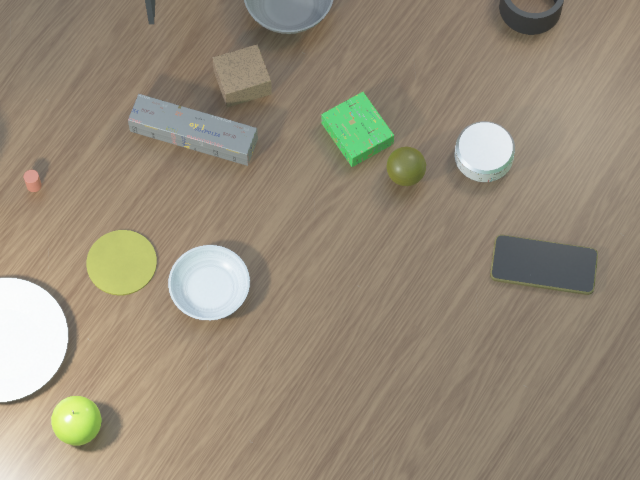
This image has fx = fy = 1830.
**How wide is the ball where the fingers would close on it?**
0.05 m.

**Before the grasp: does the can at (484,151) fit within a 0.1 m grip aperture?**
Yes.

**Could you tell me whether the box at (242,75) would fit into a gap 0.1 m wide?**
Yes.

**Hey, how wide's the bowl at (209,282)?**
0.11 m.

